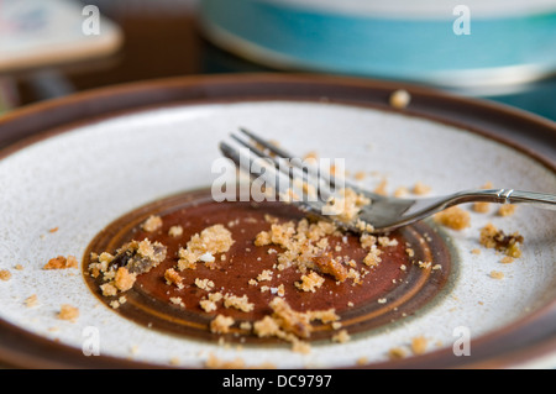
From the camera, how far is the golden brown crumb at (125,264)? Looks like 253 millimetres.
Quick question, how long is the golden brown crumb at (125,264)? It's about 19 millimetres long.
